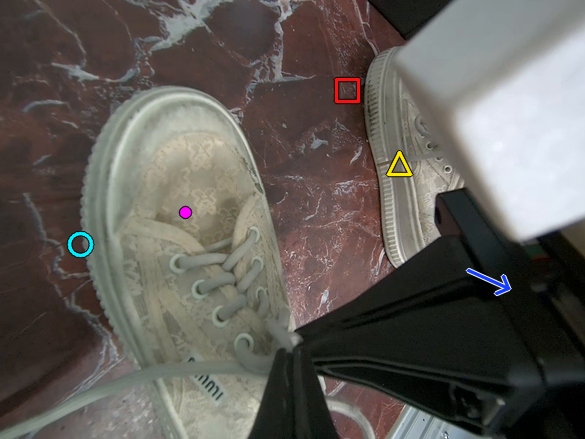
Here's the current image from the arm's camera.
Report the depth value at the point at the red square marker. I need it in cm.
about 28.5 cm
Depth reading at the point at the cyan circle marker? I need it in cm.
about 13.2 cm
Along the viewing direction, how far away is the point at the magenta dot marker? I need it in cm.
about 13.6 cm
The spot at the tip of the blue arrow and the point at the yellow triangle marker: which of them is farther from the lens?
the point at the yellow triangle marker
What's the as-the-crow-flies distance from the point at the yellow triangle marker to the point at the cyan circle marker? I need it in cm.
about 28.3 cm
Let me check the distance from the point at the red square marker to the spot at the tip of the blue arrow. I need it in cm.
about 26.5 cm
